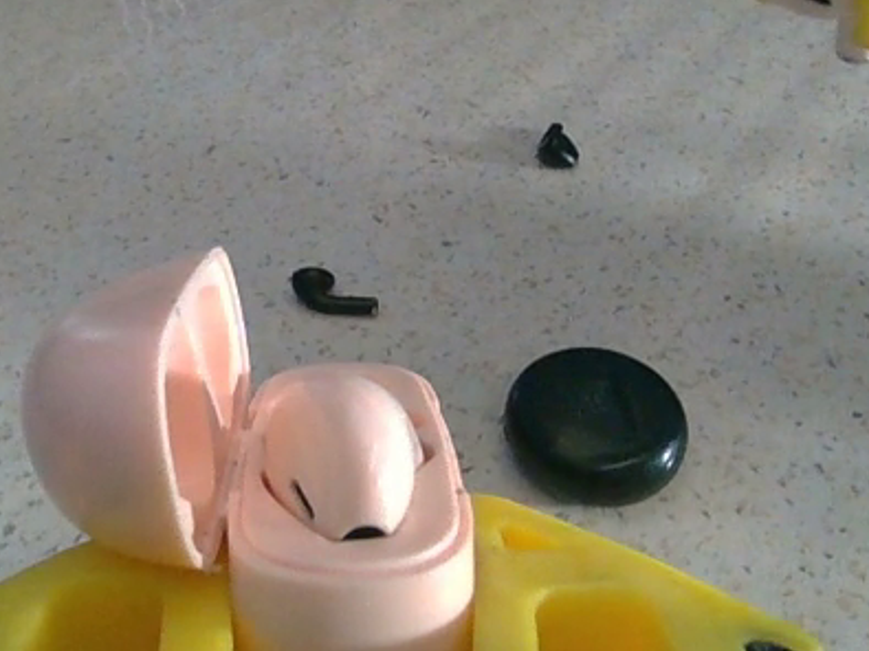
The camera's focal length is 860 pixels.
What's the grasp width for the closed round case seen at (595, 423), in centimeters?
4.8 centimeters wide.
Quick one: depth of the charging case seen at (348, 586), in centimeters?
6.1 centimeters.
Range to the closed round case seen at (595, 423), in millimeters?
229 millimeters from the camera.
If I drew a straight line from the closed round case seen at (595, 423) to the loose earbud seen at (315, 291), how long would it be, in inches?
Best guess: 4.3 inches.
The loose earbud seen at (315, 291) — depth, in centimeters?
About 30.1 centimeters.
